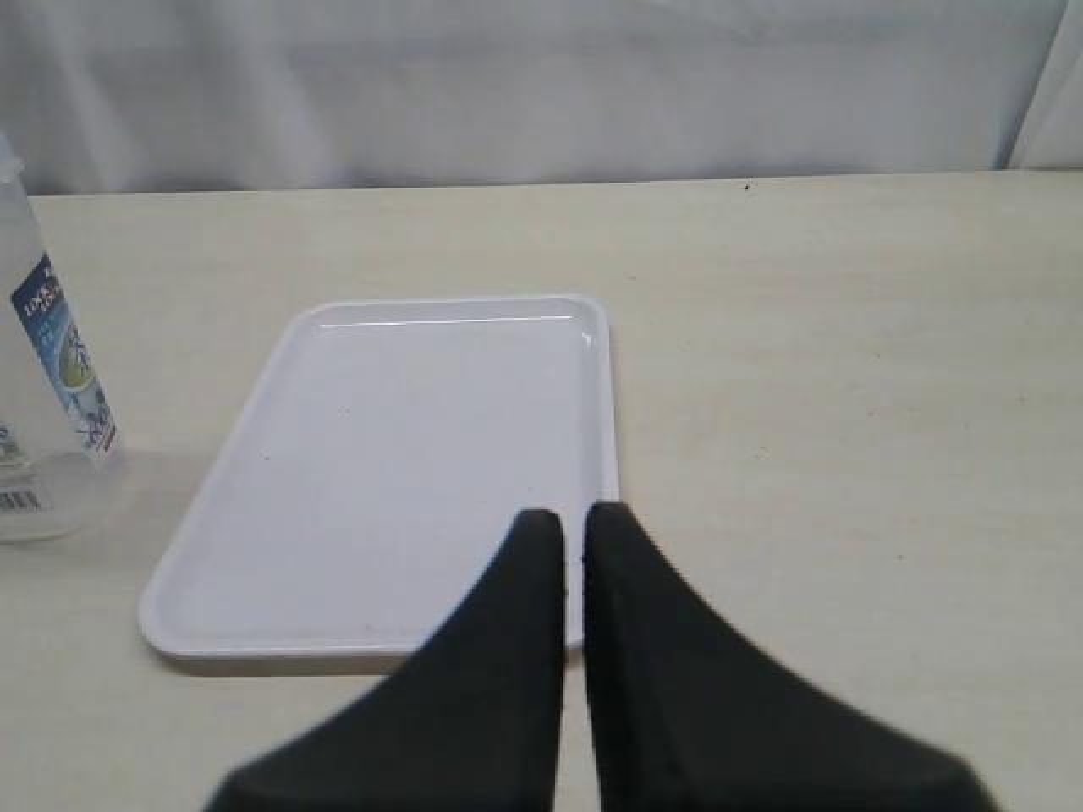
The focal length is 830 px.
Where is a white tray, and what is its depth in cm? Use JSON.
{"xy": [400, 427], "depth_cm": 43.4}
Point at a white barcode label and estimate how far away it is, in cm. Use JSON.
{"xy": [27, 489], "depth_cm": 36.8}
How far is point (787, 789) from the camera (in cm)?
5.1
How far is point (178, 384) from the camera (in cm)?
47.5
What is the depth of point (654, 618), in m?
0.083
